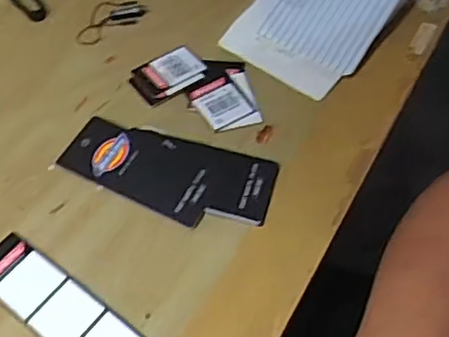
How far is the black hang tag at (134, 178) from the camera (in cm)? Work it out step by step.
Opposite edges: (66, 148), (205, 214)
Real size ≈ 10.6 cm
Size in pixels = √((205 − 66)² + (214 − 148)²) = 154 px
Focal length ≈ 620 px
Depth = focal length × real size / size in pixels = 620 × 10.6 / 154 = 42.7 cm
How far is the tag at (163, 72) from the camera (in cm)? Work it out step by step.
Opposite edges: (136, 91), (199, 57)
Real size ≈ 5.6 cm
Size in pixels = √((199 − 136)² + (91 − 57)²) = 72 px
Depth = focal length × real size / size in pixels = 620 × 5.6 / 72 = 48.2 cm
